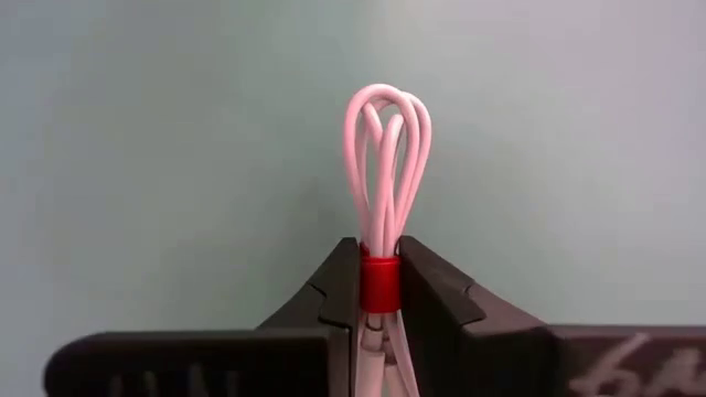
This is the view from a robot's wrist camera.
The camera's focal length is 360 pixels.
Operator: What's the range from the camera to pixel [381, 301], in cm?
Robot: Pixel [381, 301] lies at roughly 9 centimetres from the camera.
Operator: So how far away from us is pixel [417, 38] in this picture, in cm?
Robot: Along the camera's viewing axis, pixel [417, 38] is 16 centimetres out.
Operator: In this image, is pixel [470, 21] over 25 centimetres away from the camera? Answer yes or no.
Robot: No.
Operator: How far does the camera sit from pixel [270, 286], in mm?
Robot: The z-distance from the camera to pixel [270, 286] is 142 millimetres.
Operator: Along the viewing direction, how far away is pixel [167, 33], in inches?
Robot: From where the picture was taken, pixel [167, 33] is about 6 inches away.
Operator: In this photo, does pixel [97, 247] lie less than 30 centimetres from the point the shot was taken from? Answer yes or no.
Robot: Yes.
